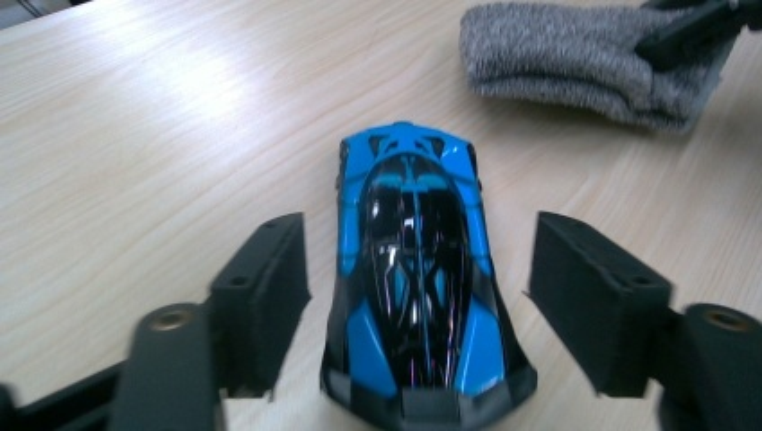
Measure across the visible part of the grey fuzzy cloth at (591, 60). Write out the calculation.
True size ≈ 13.6 cm
Endpoints: (460, 44), (717, 76)
Apparent size = √((717 − 460)² + (76 − 44)²) = 259 px
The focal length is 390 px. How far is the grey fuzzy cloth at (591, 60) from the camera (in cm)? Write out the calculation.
Depth = focal length × true size ÷ apparent size = 390 × 13.6 ÷ 259 = 20.5 cm
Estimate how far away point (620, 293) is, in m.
0.06
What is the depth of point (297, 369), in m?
0.15
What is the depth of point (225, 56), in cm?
26.7
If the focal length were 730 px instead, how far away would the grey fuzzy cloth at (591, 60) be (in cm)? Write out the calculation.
Depth = focal length × true size ÷ apparent size = 730 × 13.6 ÷ 259 = 38.3 cm
